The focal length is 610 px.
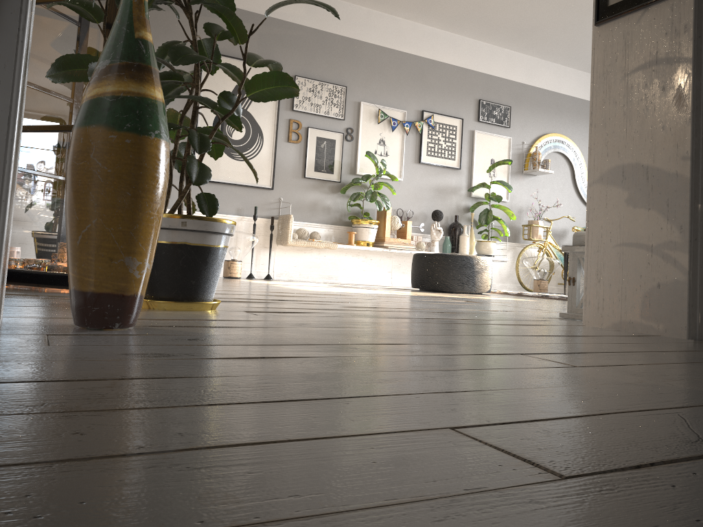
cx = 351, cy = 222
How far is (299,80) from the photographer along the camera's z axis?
6.19 metres

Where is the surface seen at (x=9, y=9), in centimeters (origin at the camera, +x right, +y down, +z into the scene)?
(-61, -38, 109)

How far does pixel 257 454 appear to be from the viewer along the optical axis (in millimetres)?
522

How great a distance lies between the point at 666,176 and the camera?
208 cm

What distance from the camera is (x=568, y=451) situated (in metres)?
0.59

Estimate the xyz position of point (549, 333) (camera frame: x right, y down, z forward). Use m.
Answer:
(0.62, 0.35, 1.89)

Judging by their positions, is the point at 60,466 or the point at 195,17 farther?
the point at 195,17

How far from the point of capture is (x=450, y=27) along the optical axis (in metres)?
7.01

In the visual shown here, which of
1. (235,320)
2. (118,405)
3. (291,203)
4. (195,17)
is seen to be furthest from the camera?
(291,203)

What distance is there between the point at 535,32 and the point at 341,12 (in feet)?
7.52

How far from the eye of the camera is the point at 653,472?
545 millimetres

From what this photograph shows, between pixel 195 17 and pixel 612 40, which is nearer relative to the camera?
pixel 195 17

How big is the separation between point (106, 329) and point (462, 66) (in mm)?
6548

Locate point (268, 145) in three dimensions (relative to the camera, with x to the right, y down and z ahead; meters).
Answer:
(-0.82, -0.76, 6.00)

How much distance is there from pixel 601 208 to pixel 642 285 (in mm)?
334

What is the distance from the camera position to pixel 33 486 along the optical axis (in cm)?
42

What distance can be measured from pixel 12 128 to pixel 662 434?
1.11 meters

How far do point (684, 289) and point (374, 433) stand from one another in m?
1.74

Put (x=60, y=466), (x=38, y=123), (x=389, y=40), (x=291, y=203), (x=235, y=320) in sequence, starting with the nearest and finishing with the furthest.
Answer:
(x=60, y=466), (x=235, y=320), (x=38, y=123), (x=291, y=203), (x=389, y=40)

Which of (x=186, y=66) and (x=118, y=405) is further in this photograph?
(x=186, y=66)

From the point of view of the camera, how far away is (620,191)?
2243 millimetres

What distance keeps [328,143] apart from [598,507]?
597 cm

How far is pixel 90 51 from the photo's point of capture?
248 cm
